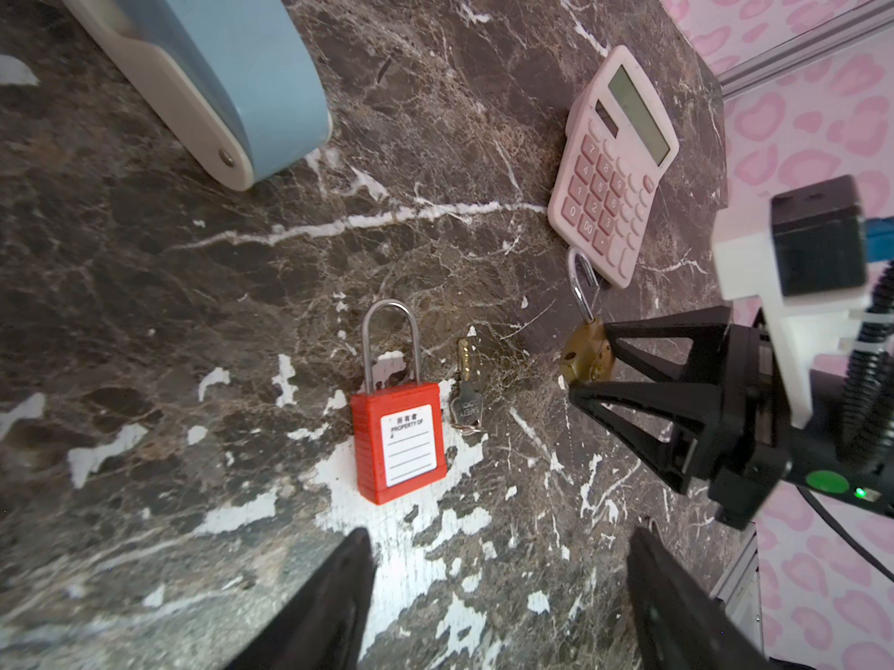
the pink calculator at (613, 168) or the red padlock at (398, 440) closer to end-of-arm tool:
The red padlock
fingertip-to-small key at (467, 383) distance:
13.3 cm
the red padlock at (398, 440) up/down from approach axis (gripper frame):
3.1 cm down
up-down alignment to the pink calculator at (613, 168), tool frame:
6.3 cm up
